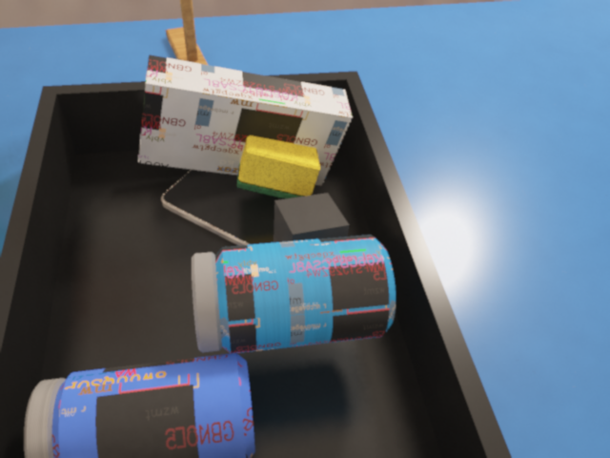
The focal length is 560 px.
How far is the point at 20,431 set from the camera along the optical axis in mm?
358

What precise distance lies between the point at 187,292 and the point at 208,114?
149 mm

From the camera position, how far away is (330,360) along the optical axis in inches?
16.77

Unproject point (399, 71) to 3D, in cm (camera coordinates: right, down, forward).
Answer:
(11.9, -19.8, 70.3)

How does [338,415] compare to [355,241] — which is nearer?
[355,241]

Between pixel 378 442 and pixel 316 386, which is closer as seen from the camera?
pixel 378 442

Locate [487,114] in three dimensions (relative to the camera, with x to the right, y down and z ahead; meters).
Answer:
(0.213, -0.134, 0.652)

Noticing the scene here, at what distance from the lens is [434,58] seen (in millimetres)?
727

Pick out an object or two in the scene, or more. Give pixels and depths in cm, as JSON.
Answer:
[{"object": "box", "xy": [231, 112], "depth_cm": 47.1}, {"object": "sponge", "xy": [277, 168], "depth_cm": 47.8}, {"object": "jar", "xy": [145, 411], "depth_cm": 32.3}]

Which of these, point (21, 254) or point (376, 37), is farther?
point (376, 37)

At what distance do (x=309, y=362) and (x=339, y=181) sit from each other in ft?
0.66

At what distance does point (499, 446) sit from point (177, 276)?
0.917ft

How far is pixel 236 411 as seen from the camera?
1.078 ft

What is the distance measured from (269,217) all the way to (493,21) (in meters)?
0.51

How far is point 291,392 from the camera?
407 mm

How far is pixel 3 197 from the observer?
525 mm

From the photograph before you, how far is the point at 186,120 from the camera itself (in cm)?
47.3

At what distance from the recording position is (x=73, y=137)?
550 mm
